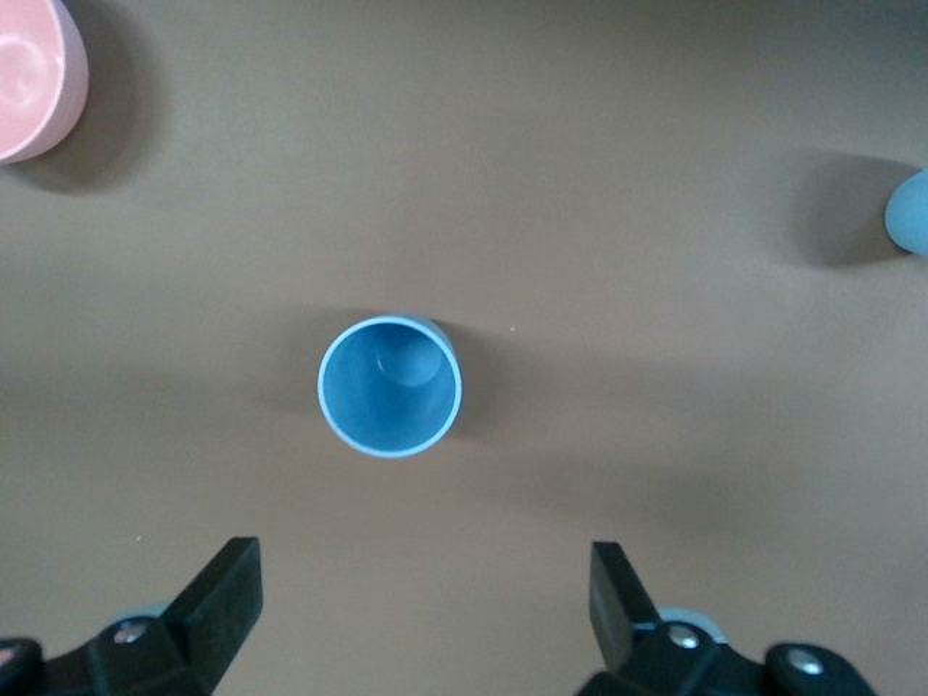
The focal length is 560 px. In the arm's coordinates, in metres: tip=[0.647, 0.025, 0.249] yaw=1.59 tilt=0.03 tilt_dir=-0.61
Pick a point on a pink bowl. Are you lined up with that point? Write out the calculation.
Pink bowl: pixel (44, 57)
Where the gripper would land: (451, 417)
Gap right in the picture ≈ -0.266 m
Gap up in the picture ≈ 0.223 m
Picture right, in the arm's axes = (cos(yaw), sin(yaw)) = (cos(1.59), sin(1.59)) = (-0.019, 1.000)
Picture up, in the arm's axes = (-sin(yaw), cos(yaw)) = (-1.000, -0.019)
Move = gap right * picture right + gap up * picture up = -0.266 * (-0.019, 1.000) + 0.223 * (-1.000, -0.019) = (-0.218, -0.270) m
Goal = tip + move = (0.647, 0.025) + (-0.218, -0.270) = (0.429, -0.245) m
Distance to move = sqrt((-0.218)^2 + (-0.270)^2) = 0.347 m
Lined up (within 0.02 m)? 0.347 >= 0.02, so no
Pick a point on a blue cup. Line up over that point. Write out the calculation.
Blue cup: pixel (392, 370)
Where the gripper would land: (451, 417)
Gap right in the picture ≈ -0.047 m
Gap up in the picture ≈ 0.010 m
Picture right, in the arm's axes = (cos(yaw), sin(yaw)) = (cos(1.59), sin(1.59)) = (-0.019, 1.000)
Picture up, in the arm's axes = (-sin(yaw), cos(yaw)) = (-1.000, -0.019)
Move = gap right * picture right + gap up * picture up = -0.047 * (-0.019, 1.000) + 0.010 * (-1.000, -0.019) = (-0.009, -0.047) m
Goal = tip + move = (0.647, 0.025) + (-0.009, -0.047) = (0.638, -0.022) m
Distance to move = sqrt((-0.009)^2 + (-0.047)^2) = 0.048 m
Lined up already (within 0.02 m)? 0.048 >= 0.02, so no
